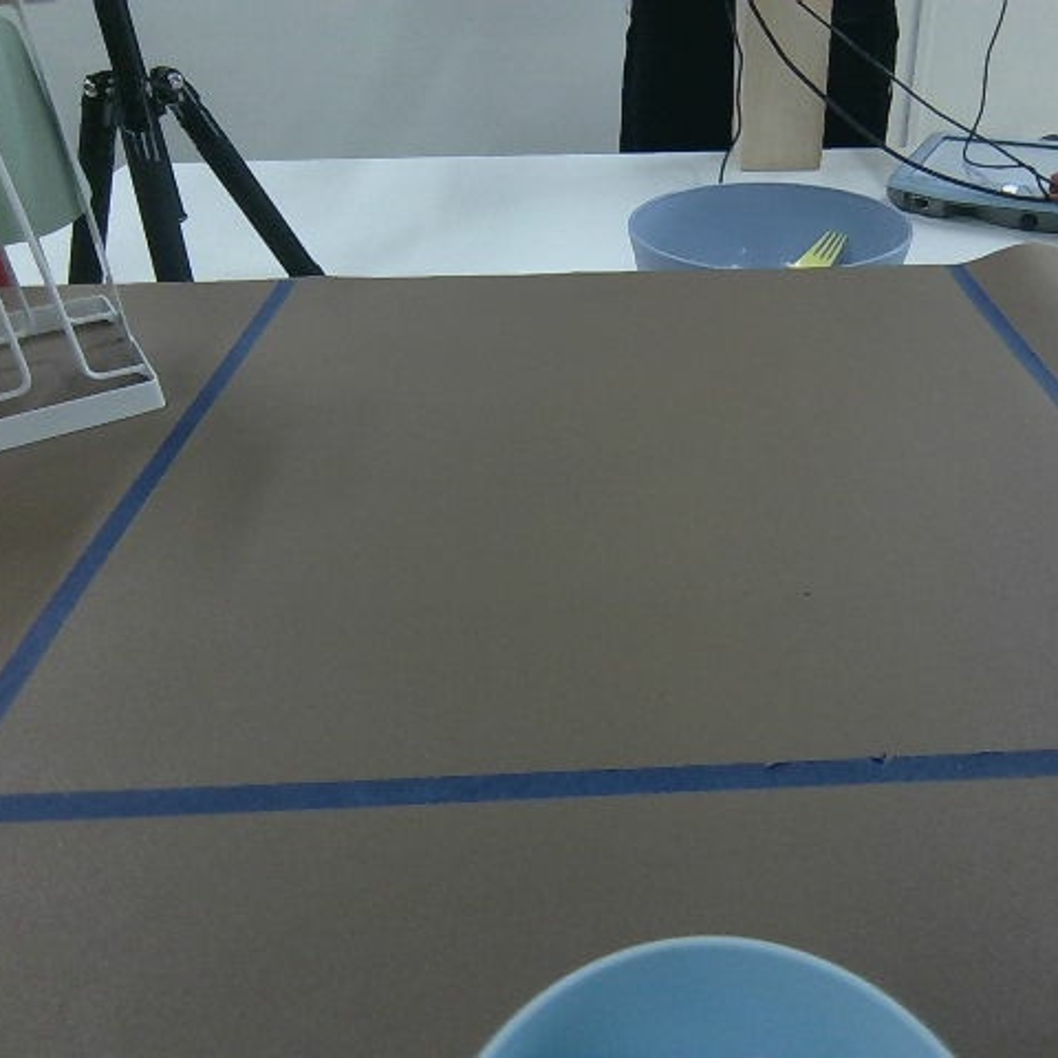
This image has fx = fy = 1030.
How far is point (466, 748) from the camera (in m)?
0.299
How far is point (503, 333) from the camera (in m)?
0.541
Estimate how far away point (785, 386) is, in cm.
48.9
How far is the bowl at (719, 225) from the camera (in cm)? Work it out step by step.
Real size ≈ 19.7 cm
Opposite edges: (629, 228), (909, 222)
Size in pixels = √((909 − 629)² + (228 − 222)²) = 280 px
Distance = focal length × real size ÷ size in pixels = 1030 × 19.7 ÷ 280 = 72.5 cm
